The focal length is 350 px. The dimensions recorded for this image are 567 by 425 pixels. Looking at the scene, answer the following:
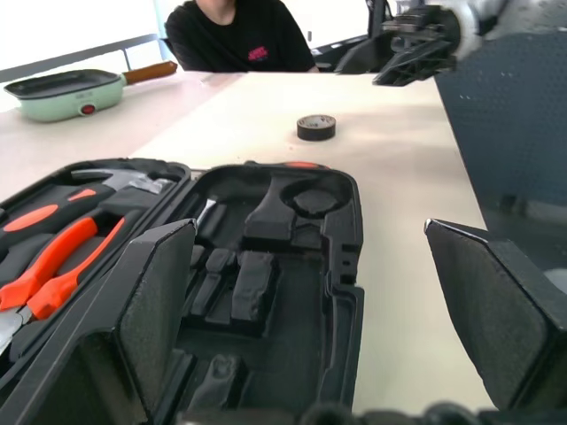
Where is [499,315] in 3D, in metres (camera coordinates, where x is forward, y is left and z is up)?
(0.069, -0.044, -0.020)

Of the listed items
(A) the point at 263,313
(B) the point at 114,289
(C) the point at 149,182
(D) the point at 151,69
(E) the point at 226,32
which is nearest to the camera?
(B) the point at 114,289

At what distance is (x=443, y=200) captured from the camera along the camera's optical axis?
1.023 feet

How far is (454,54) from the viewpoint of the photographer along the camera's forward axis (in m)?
0.341

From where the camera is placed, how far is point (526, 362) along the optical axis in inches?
2.46

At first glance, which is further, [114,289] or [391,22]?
[391,22]

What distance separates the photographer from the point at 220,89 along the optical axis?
27.62 inches

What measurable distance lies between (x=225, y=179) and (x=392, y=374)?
213mm

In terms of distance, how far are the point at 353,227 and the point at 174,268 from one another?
0.571ft

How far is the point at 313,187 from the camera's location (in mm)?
307

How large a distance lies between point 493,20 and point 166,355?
0.408 m

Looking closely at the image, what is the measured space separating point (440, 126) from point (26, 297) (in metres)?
0.473

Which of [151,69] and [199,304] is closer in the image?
[199,304]

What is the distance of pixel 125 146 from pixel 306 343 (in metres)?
0.392

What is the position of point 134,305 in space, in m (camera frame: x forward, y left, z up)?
(0.064, 0.026, -0.016)

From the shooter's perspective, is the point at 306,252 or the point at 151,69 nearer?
the point at 306,252

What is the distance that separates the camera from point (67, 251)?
245 mm

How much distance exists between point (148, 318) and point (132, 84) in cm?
75.5

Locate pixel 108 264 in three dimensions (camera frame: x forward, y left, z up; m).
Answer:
(0.222, 0.108, -0.031)

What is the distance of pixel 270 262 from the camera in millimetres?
221

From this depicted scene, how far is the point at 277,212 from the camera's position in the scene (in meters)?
0.267

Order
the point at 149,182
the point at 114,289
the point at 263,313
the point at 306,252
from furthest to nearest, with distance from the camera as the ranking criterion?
the point at 149,182 > the point at 306,252 > the point at 263,313 > the point at 114,289

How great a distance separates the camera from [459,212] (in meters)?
0.296
